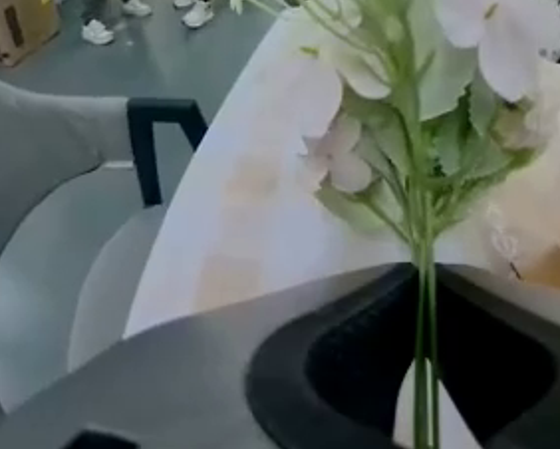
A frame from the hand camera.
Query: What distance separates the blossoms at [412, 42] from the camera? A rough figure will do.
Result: 7 cm
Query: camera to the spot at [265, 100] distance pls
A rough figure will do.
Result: 25 cm
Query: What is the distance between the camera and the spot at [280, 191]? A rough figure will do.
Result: 20 cm
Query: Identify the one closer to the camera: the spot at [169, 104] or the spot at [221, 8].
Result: the spot at [169, 104]
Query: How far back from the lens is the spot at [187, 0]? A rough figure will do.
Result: 221 cm
